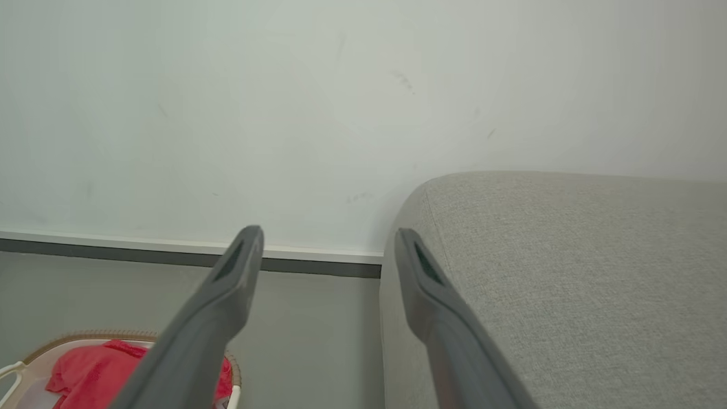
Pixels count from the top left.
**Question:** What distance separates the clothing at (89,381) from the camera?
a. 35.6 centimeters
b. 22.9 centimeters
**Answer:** a.

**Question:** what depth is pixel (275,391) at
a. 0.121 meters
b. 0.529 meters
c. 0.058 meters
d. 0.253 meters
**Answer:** b.

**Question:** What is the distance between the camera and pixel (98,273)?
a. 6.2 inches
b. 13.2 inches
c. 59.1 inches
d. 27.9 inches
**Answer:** d.

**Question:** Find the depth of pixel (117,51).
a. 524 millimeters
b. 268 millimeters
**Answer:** a.

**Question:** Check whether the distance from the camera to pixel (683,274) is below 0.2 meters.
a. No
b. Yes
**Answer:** a.

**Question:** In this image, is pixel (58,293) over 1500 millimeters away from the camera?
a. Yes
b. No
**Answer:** b.

